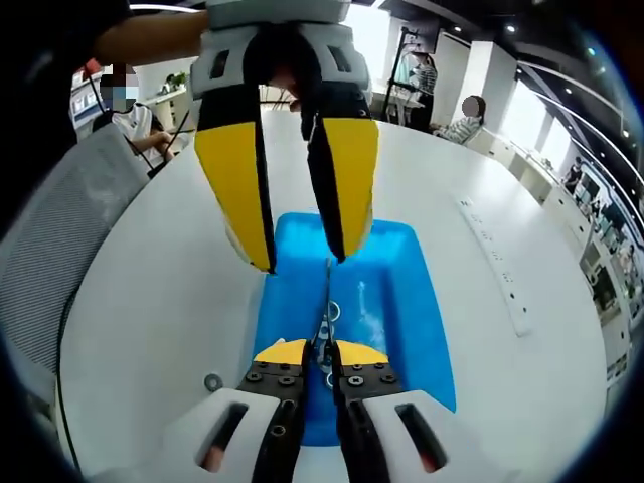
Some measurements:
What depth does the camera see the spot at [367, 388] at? about 64 mm
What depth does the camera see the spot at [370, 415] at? about 47 mm
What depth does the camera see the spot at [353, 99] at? about 68 mm
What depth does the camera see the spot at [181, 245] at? about 206 mm
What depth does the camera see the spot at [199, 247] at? about 207 mm
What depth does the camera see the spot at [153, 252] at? about 192 mm
